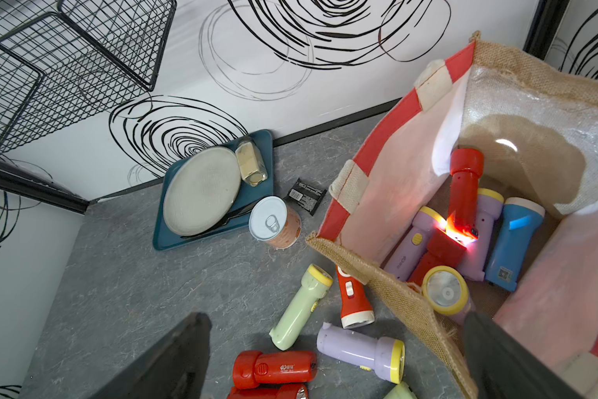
- fingertips to the blue flashlight along approach axis: 215 mm
- side shift to align with the blue flashlight: Right by 234 mm
